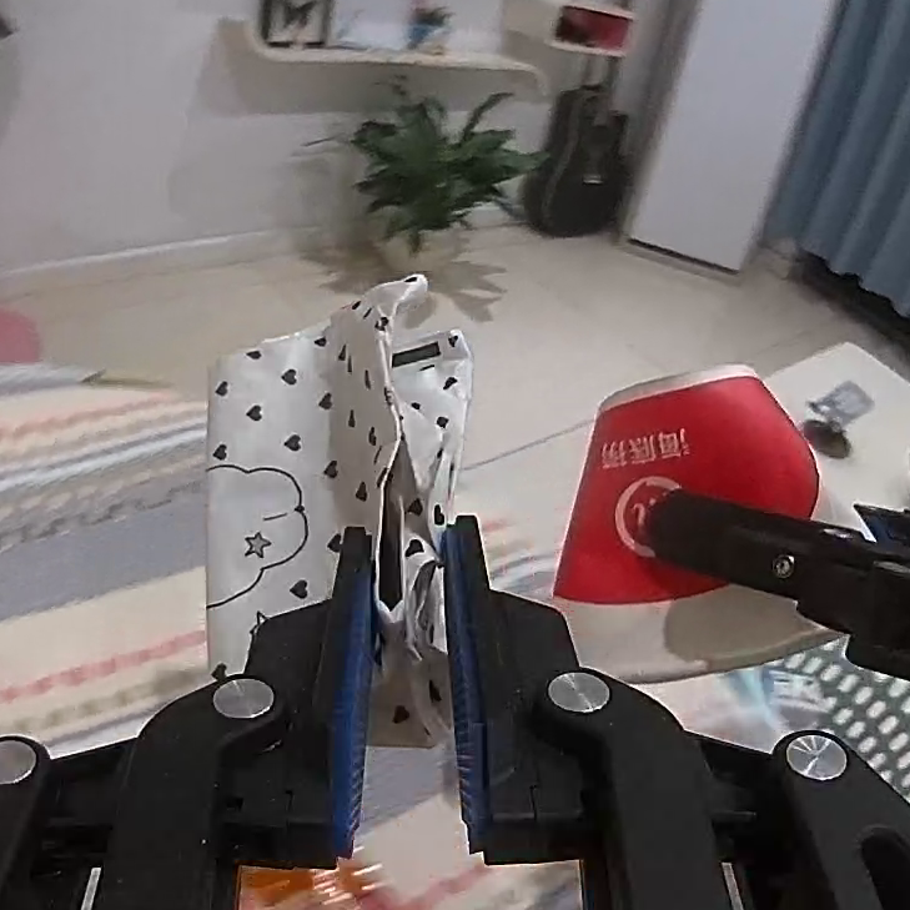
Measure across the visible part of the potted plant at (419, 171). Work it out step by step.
Actual span ≈ 41.8 cm
Endpoints: (364, 199), (506, 129)
Span in the image = √((506 - 364)² + (199 - 129)²) = 158 px
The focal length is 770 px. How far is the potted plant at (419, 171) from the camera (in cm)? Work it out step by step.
Distance = focal length · actual span / span in the image = 770 · 41.8 / 158 = 203.7 cm
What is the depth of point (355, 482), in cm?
14.6
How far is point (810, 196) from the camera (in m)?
2.68
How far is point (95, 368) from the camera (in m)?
1.56
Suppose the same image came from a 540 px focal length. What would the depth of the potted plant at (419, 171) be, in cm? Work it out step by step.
Distance = focal length · actual span / span in the image = 540 · 41.8 / 158 = 142.9 cm
